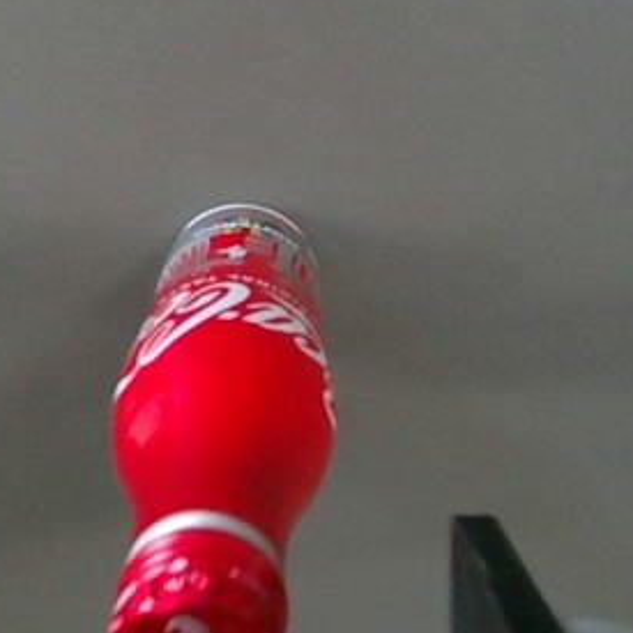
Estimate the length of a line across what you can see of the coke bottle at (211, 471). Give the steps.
Physical size ≈ 4.1 cm
Edges: (115, 470), (324, 473)
Apparent size = √((324 − 115)² + (473 − 470)²) = 209 px
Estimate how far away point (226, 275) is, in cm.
22.7
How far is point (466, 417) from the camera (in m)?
0.315
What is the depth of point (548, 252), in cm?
29.9
